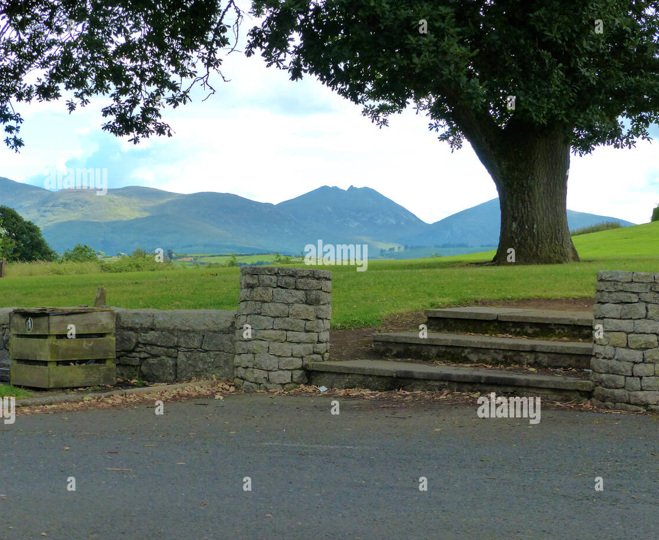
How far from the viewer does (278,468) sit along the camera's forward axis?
563 centimetres

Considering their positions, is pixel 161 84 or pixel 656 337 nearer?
pixel 656 337

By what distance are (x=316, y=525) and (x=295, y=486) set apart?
839mm

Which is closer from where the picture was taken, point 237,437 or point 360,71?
point 237,437

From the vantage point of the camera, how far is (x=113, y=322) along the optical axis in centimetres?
1004

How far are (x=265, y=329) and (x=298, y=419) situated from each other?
6.96 feet

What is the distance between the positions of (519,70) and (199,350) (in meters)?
10.7

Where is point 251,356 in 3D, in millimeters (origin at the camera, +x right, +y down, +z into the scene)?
(-1027, 1133, 9521)

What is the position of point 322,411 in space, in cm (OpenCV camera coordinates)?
(-8, 157, 800)

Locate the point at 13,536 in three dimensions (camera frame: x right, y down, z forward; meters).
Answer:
(-1.79, 1.51, 4.10)

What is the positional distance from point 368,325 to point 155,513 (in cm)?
773

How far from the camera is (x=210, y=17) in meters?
19.6

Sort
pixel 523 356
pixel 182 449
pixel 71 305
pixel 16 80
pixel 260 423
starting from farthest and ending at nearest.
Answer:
1. pixel 16 80
2. pixel 71 305
3. pixel 523 356
4. pixel 260 423
5. pixel 182 449

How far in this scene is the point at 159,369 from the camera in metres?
10.5

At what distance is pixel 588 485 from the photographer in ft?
16.9

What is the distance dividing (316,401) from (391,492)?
3674 millimetres

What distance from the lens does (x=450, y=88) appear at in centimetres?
1586

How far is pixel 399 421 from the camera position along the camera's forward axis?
7380 millimetres

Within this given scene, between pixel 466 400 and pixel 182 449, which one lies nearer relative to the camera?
pixel 182 449

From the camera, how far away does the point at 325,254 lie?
2538cm

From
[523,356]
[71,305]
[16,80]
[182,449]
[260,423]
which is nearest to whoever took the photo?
[182,449]

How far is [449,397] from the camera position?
8415 mm

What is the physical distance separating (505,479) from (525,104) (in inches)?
504
